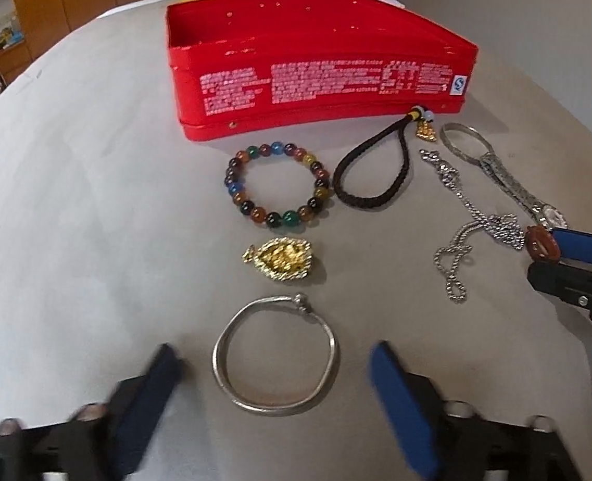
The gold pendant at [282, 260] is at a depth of 5 in.
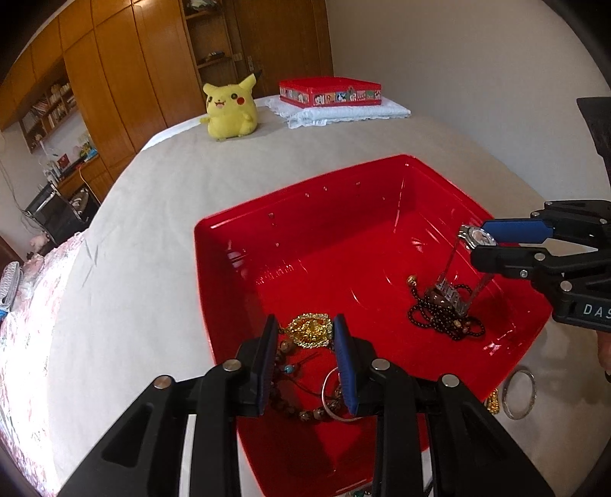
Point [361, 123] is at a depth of 19 in.
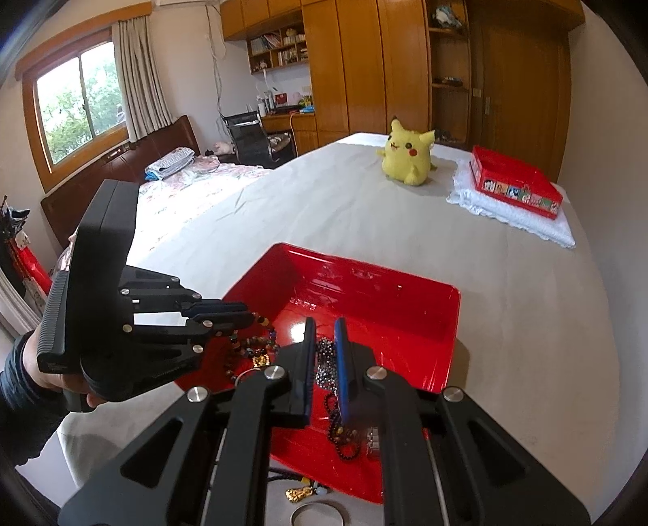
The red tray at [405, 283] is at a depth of 11 in.
